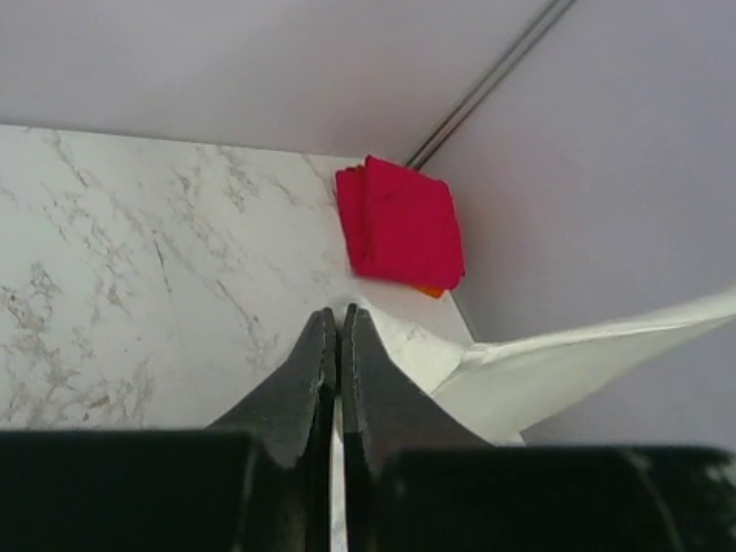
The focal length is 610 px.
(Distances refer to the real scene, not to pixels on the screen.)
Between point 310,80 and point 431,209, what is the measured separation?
0.991ft

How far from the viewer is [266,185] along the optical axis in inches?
39.11

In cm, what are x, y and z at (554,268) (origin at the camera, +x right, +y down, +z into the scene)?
(30.7, -1.4, 101.5)

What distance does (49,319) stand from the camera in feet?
2.229

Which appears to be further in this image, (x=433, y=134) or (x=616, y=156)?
(x=433, y=134)

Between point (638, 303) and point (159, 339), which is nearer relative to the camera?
point (159, 339)

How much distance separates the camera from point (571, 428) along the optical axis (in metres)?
0.995

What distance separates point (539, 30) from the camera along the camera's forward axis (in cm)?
100.2

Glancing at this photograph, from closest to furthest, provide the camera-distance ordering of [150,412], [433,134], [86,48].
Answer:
[150,412]
[86,48]
[433,134]

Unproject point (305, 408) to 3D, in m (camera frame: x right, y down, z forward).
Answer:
(-0.009, 0.018, 0.086)

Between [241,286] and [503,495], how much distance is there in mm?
843

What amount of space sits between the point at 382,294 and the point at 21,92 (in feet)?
1.956

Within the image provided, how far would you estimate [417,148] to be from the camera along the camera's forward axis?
4.014 feet

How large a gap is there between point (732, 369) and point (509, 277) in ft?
1.223

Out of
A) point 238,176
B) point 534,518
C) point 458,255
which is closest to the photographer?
point 534,518

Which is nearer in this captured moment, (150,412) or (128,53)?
(150,412)

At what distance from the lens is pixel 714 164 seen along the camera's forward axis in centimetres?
81.5

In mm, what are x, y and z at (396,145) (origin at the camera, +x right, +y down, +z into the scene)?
(54, -256, 1185)

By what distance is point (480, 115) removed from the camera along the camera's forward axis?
112.3 centimetres

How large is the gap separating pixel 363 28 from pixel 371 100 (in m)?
0.165

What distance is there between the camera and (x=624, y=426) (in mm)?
925

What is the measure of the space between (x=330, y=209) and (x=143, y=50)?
40.3 centimetres

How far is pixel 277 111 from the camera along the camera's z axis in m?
0.970
